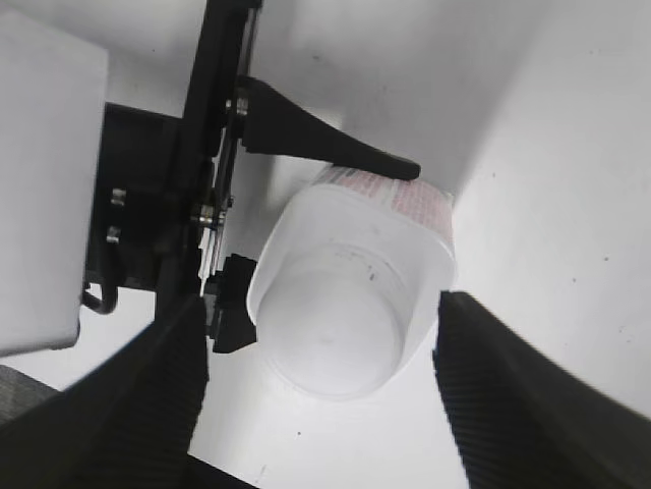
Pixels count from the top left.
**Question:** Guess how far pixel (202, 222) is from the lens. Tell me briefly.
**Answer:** Depth: 15.7 cm.

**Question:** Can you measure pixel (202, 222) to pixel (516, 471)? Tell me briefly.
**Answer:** It comes to 11.1 cm.

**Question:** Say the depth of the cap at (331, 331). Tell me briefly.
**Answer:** I'd say 11.9 cm.

